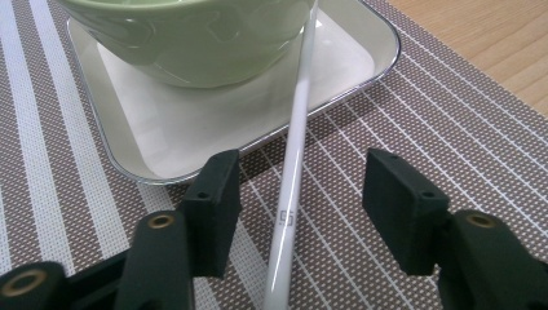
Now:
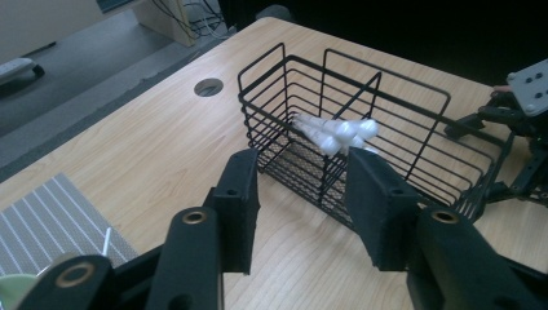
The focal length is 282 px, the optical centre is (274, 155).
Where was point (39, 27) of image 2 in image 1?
out of view
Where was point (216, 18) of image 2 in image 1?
out of view
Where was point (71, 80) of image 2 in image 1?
out of view
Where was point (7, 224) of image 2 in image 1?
out of view
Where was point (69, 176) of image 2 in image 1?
out of view
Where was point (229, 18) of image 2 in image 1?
out of view
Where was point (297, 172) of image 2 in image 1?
out of view
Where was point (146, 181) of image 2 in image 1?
out of view
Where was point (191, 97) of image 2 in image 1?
out of view
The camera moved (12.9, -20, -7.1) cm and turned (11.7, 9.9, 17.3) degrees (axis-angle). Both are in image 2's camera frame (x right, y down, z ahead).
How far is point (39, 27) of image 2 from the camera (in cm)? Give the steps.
Same point in image 1: out of view, so can't triangulate
Depth by eye ≈ 114.1 cm
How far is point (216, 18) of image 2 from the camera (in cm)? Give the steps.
Same point in image 1: out of view, so can't triangulate
Depth by eye ≈ 183.7 cm
